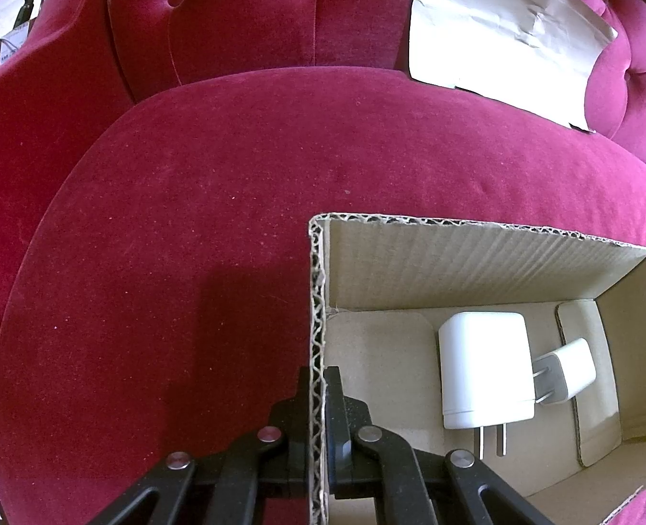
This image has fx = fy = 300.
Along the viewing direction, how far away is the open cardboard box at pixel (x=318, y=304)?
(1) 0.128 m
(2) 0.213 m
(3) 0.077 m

(3)

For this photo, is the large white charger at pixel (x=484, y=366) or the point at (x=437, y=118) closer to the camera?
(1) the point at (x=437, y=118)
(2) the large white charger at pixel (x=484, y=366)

(2)

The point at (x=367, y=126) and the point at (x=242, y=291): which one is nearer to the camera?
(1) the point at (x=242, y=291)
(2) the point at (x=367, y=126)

(1)

